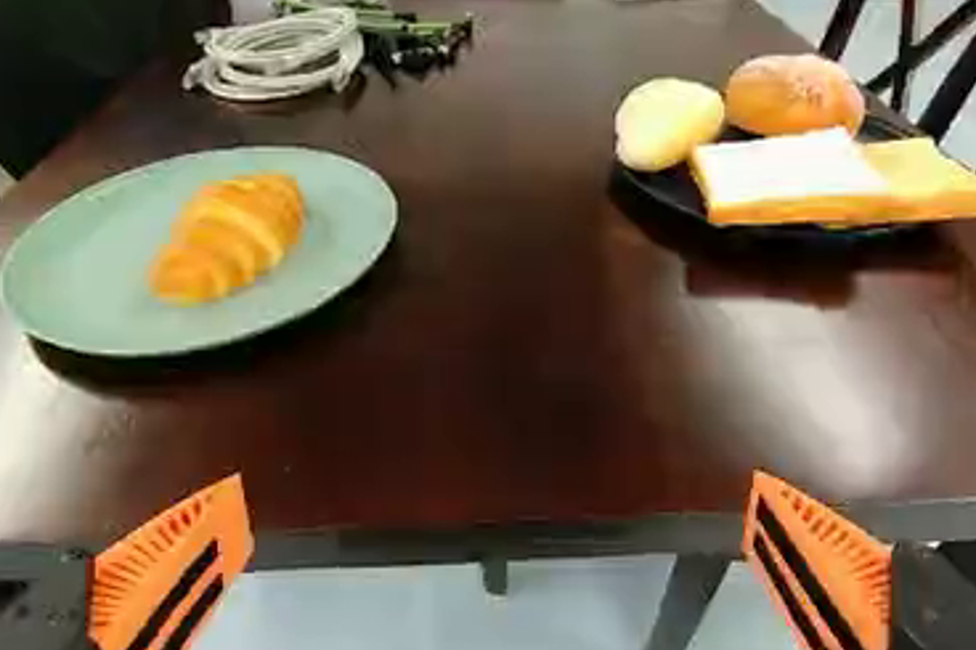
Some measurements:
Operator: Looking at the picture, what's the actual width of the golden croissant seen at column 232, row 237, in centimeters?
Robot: 6.7 cm
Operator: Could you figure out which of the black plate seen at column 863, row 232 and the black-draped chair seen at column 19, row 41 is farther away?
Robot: the black-draped chair
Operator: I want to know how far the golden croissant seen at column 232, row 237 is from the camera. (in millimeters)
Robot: 396 mm
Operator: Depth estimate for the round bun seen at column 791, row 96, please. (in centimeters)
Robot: 48.4 cm
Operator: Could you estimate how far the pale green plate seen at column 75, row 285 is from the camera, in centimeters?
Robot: 40.5 cm
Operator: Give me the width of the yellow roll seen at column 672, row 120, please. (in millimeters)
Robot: 90 mm
